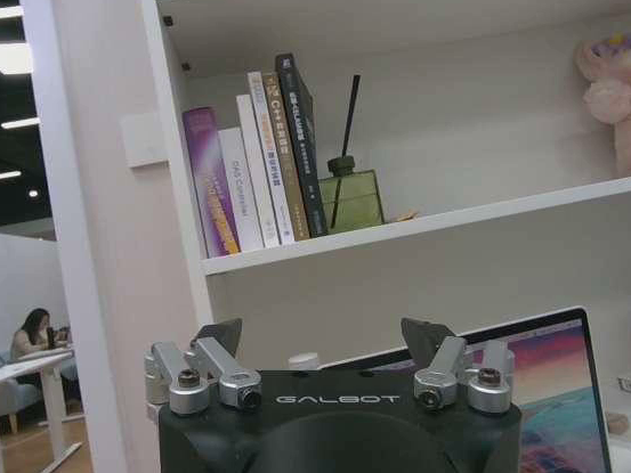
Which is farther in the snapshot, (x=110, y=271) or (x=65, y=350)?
(x=65, y=350)

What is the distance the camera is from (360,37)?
2.432 ft

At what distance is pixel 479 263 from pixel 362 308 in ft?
0.743

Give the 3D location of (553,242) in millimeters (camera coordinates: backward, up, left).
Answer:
(-829, -10, -433)

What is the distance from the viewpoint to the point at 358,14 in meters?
0.671

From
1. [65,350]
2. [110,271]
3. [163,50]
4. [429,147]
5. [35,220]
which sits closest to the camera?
[163,50]

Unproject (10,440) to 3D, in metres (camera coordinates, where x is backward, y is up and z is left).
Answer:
(-3.867, -1.797, 2.677)

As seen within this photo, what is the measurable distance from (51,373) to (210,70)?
349.6 centimetres

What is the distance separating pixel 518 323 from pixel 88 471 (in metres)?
3.221

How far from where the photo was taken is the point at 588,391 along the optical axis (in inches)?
19.46

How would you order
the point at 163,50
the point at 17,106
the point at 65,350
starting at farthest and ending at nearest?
1. the point at 17,106
2. the point at 65,350
3. the point at 163,50

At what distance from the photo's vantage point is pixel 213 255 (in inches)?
23.00

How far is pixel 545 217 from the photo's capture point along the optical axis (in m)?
0.830

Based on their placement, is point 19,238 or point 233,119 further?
point 19,238

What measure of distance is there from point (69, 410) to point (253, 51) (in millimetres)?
4822

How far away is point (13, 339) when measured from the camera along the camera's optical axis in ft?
14.139

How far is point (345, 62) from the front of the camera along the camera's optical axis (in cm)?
80.8

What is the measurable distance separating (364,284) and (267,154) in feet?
1.013

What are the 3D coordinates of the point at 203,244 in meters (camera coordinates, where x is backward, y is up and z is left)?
(-0.565, -0.010, 0.141)

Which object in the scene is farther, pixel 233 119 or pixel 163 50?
pixel 233 119

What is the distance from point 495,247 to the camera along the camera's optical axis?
81.5cm

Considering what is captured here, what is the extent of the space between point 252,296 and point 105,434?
32.4 centimetres

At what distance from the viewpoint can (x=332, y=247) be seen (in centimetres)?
54.2
